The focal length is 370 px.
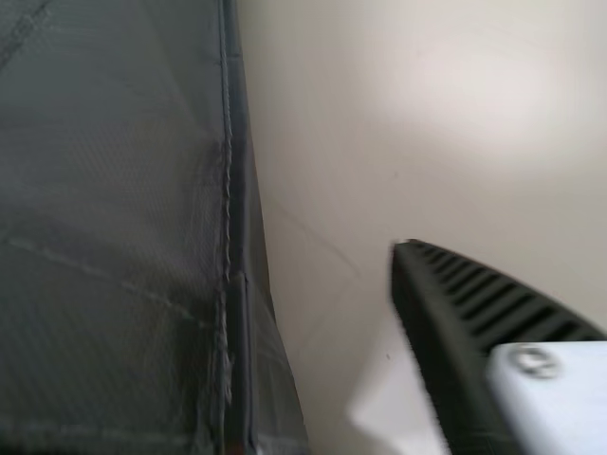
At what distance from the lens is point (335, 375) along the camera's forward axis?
0.461 feet

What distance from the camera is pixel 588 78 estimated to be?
0.120 meters

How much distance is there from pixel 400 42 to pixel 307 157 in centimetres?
6.6

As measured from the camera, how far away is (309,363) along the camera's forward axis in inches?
5.82

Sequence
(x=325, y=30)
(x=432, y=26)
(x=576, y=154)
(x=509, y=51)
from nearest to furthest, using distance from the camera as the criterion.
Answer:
(x=576, y=154) → (x=509, y=51) → (x=432, y=26) → (x=325, y=30)

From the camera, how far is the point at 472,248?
126mm

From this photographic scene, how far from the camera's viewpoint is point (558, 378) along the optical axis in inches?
2.29

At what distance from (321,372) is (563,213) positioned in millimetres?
100

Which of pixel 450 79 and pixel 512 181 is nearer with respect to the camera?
pixel 512 181

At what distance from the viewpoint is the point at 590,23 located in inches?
4.90

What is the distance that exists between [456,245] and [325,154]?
0.073 metres

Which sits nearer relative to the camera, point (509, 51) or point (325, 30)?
point (509, 51)

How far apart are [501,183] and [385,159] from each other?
0.045 meters

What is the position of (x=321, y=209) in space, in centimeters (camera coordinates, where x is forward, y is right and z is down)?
(16.5, 0.7, -0.7)

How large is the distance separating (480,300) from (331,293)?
75 mm

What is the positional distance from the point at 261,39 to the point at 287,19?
0.79 inches

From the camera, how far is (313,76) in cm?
19.0

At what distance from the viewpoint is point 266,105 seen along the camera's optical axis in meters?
0.204

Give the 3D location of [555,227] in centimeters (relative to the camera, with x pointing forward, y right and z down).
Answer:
(11.4, 7.8, 0.0)

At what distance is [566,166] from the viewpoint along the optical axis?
0.383 ft

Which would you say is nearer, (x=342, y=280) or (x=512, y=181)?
(x=512, y=181)

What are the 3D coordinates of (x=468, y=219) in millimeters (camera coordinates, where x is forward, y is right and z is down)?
(129, 57, -3)

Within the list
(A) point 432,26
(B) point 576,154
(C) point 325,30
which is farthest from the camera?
(C) point 325,30
